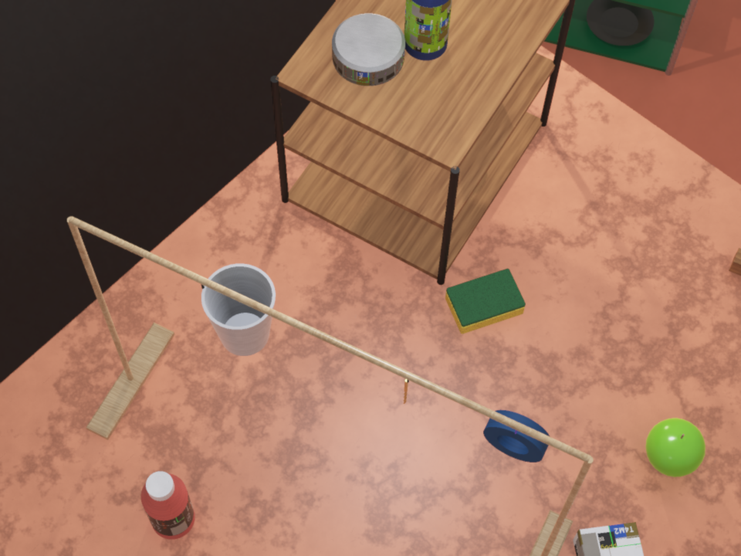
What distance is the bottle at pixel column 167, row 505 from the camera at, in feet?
4.7 ft

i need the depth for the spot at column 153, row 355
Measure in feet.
5.3 ft

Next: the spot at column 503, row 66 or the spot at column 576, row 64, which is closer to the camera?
the spot at column 503, row 66

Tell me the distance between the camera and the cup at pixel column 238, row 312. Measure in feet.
4.4 ft

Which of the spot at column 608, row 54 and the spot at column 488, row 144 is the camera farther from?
the spot at column 608, row 54

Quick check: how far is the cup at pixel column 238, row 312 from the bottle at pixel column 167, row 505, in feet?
0.9 ft

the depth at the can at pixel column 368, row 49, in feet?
4.9 ft

